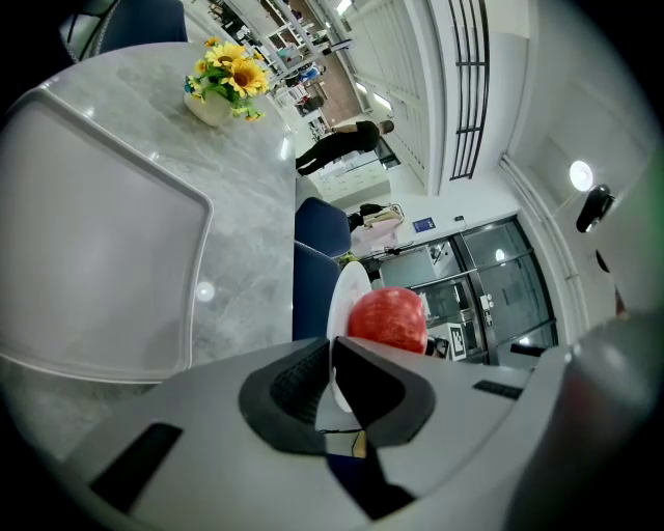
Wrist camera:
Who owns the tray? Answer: Can't tell from the photo.
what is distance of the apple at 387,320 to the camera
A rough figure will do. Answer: The depth is 0.1 meters.
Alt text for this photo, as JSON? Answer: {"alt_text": "Sideways fisheye view from a gripper near a red fruit on a white plate, with a tray and a pot of flowers on a marbled table and a person in dark clothes in the background."}
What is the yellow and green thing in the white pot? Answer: It's a small bunch of yellow flowers that look like sunflowers.
